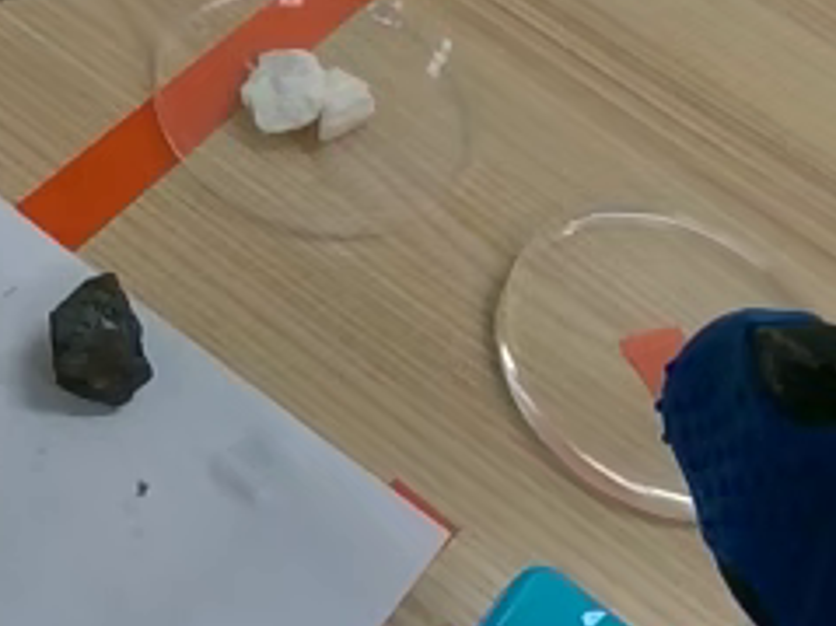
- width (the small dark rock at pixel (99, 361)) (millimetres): 21
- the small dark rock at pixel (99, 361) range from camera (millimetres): 303
